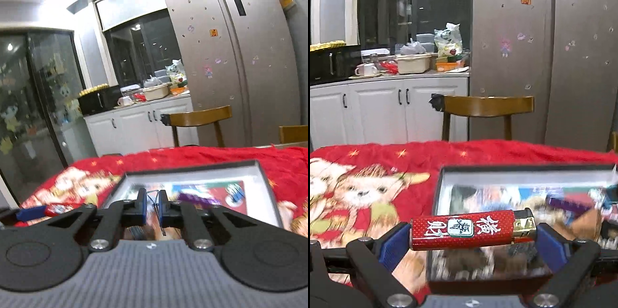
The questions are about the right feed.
Q: How far is the red lighter located at (473, 231) from me, looking through this camera? I need it in m.
A: ~0.15 meters
Q: Find out if the open box located at (527, 173) is farther than 0.17 meters from the camera
Write 1 for yes and 0 for no.
A: 1
Q: I'd like the distance from the camera to point (451, 54). I need it in m.
A: ~1.81 meters
